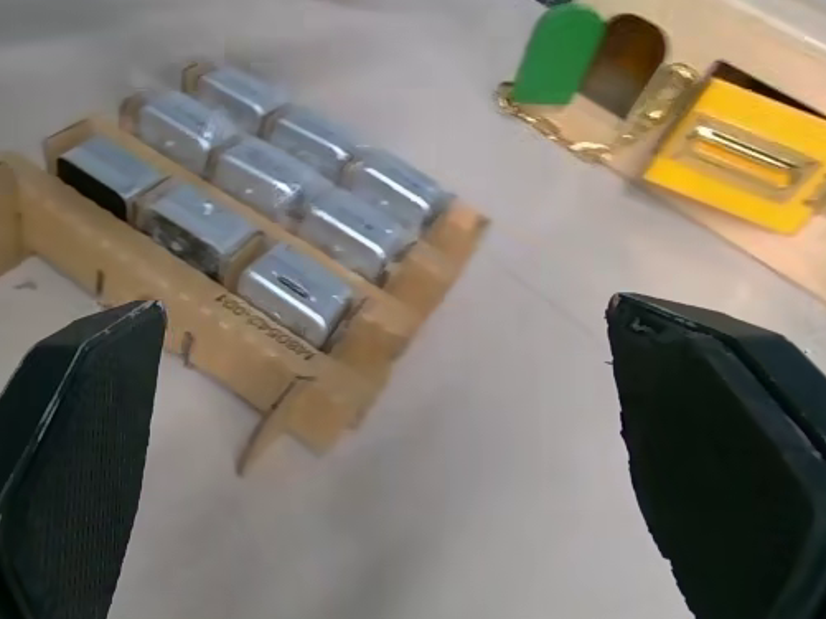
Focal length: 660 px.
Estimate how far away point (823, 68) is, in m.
0.369
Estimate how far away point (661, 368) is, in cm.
8.1
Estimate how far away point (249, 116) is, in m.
0.328
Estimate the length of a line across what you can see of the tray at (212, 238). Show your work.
Actual size ≈ 17.4 cm
Opposite edges: (60, 131), (393, 366)
Size in pixels = √((393 − 60)² + (366 − 131)²) = 408 px
